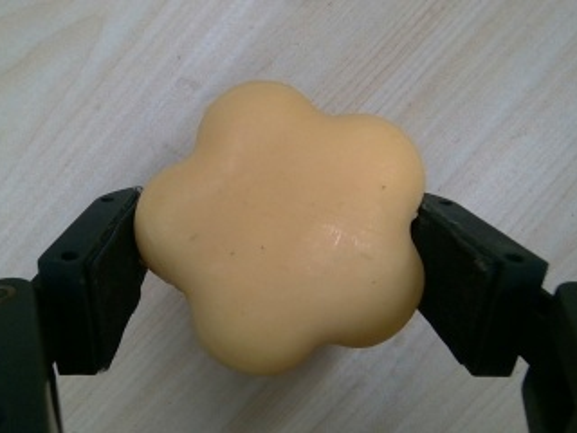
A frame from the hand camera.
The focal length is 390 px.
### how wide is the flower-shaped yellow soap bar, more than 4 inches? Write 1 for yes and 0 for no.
0

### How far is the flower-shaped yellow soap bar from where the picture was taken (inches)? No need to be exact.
3 inches.

